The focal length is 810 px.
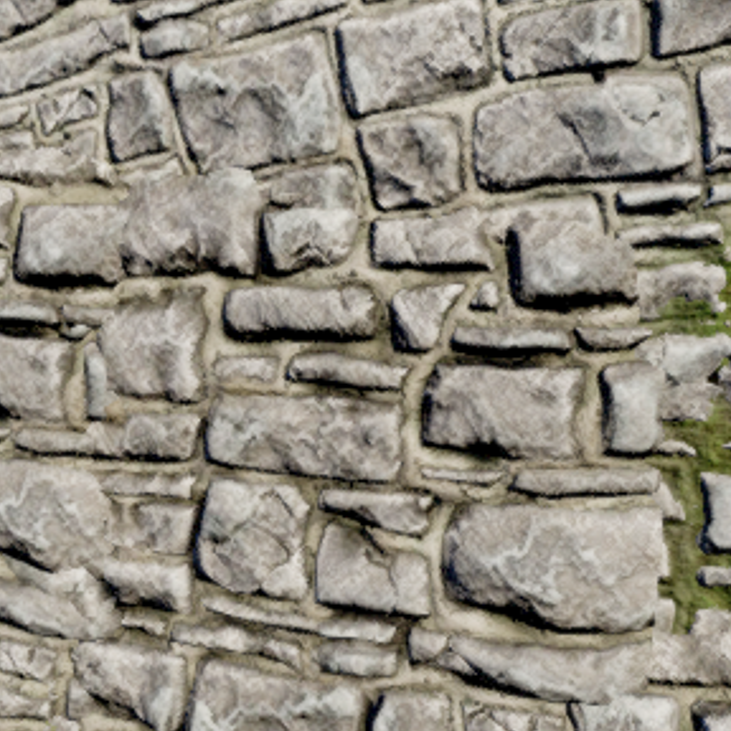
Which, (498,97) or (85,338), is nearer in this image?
(498,97)

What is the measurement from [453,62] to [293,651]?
2801 millimetres

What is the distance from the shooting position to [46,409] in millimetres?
4155

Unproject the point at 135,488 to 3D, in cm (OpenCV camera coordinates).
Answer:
(-123, 66, 413)

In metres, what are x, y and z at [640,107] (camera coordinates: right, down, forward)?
(1.06, -1.00, 3.51)

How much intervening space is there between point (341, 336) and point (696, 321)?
1.49 meters

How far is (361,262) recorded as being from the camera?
151 inches

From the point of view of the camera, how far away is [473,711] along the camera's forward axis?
12.1 ft

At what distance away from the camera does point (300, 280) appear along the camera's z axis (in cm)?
392

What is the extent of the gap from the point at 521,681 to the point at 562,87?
100 inches

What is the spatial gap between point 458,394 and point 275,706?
1794mm

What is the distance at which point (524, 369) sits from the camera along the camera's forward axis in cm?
364

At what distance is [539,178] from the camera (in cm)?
367

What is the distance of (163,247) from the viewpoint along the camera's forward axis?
404cm

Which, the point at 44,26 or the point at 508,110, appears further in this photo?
the point at 44,26

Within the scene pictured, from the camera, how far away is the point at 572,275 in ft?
11.7

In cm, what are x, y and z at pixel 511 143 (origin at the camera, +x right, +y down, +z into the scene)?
(59, -92, 369)

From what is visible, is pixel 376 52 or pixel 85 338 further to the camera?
pixel 85 338

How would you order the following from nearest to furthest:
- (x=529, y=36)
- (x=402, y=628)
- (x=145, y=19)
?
(x=529, y=36)
(x=402, y=628)
(x=145, y=19)

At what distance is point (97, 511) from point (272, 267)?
161 cm

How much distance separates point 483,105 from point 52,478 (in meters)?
2.79

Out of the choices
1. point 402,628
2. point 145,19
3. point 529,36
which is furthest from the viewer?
point 145,19

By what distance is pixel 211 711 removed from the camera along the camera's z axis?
3.96 metres
